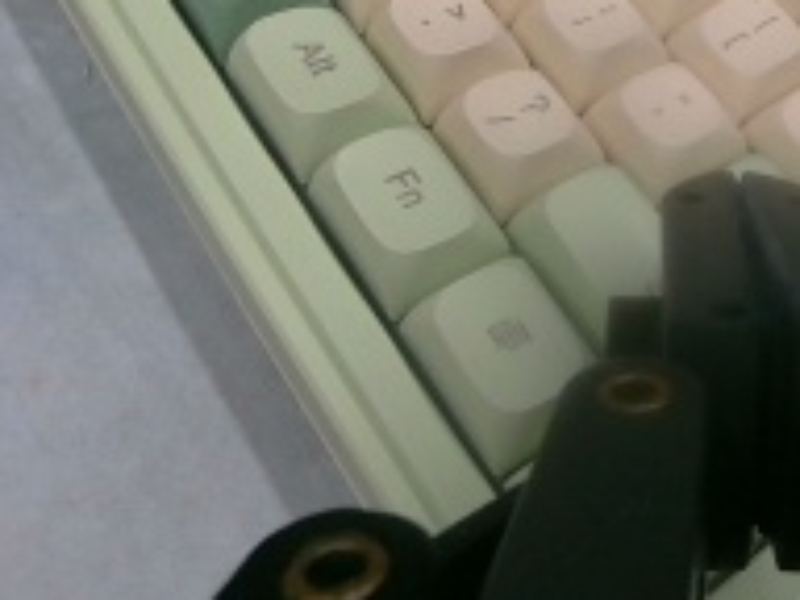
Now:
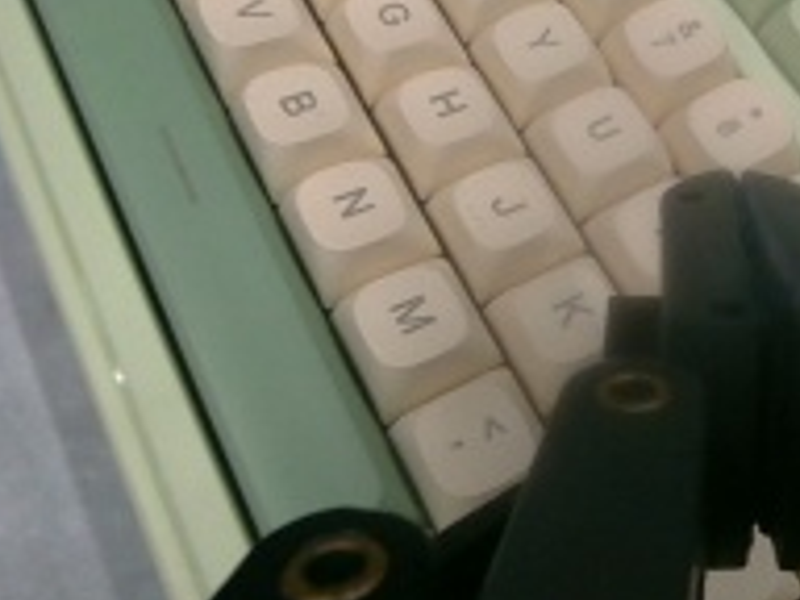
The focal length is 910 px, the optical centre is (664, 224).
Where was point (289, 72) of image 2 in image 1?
out of view
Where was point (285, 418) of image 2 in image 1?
out of view
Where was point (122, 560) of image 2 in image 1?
[72, 101]
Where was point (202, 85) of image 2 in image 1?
out of view
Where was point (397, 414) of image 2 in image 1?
out of view
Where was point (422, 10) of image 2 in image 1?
out of view
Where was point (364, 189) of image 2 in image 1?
out of view
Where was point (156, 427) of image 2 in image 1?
out of view
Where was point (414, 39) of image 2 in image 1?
out of view
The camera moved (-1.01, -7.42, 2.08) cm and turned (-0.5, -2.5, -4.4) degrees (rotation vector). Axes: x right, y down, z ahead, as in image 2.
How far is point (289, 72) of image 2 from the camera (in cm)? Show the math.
Match in image 1: out of view, so can't triangulate
Depth by eye ≈ 13.4 cm
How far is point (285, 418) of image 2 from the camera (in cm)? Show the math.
Match in image 1: out of view, so can't triangulate
Depth by eye ≈ 11.2 cm
